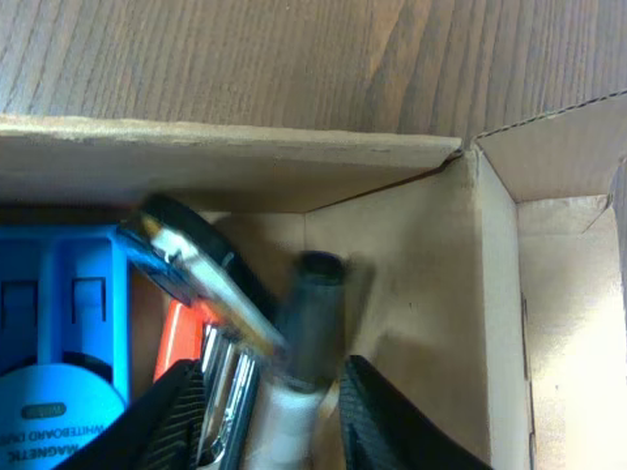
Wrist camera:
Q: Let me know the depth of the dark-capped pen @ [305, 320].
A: 13.0 centimeters
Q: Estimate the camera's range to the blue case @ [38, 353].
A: 12.7 centimeters
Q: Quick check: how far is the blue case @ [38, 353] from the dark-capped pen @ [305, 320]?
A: 8.6 centimeters
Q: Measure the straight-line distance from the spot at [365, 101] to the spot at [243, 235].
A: 8.9 centimeters
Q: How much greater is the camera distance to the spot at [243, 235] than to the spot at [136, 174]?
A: 7.9 centimeters
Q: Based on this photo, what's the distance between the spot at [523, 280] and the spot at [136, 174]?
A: 19.2 centimeters
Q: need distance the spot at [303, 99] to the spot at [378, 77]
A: 4.2 centimeters
